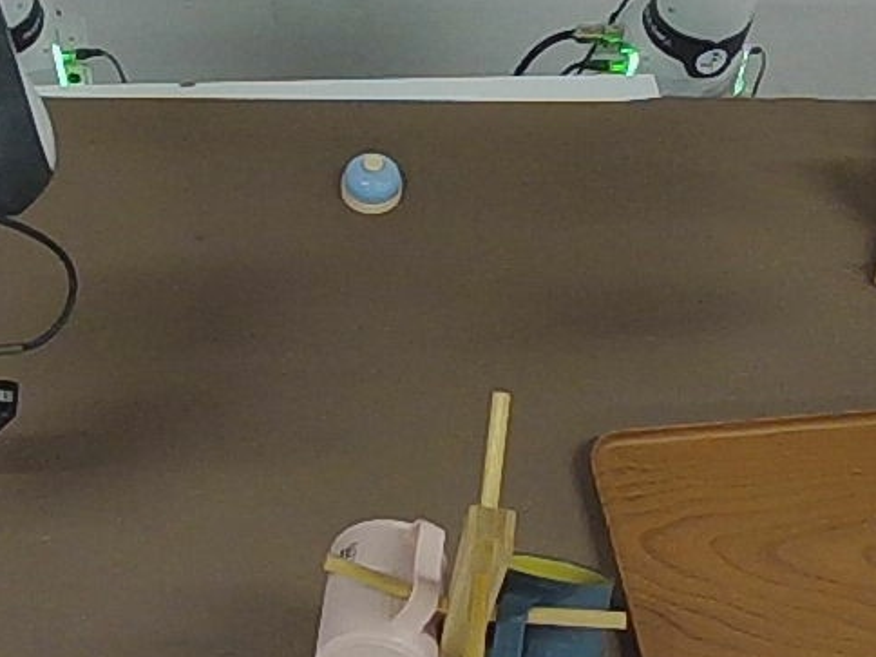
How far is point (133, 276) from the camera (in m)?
1.098
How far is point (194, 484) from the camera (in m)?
0.968
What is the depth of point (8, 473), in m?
0.972
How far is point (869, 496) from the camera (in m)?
0.965
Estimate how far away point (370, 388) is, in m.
1.028
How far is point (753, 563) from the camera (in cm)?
92.7
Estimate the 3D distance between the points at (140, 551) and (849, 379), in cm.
66.6
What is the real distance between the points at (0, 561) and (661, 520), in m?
0.556
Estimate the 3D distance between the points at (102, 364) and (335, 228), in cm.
27.4
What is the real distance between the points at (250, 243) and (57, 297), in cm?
19.8
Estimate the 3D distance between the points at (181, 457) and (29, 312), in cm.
22.2
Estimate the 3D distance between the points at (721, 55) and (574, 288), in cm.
39.9
